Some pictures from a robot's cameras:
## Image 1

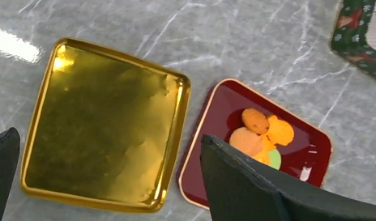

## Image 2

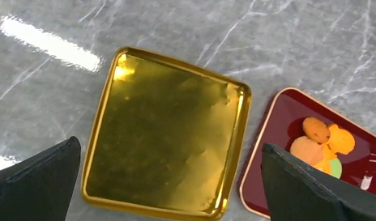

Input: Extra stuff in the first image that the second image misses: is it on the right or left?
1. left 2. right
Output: 2. right
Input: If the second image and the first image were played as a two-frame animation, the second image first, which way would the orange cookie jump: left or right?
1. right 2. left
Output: 2. left
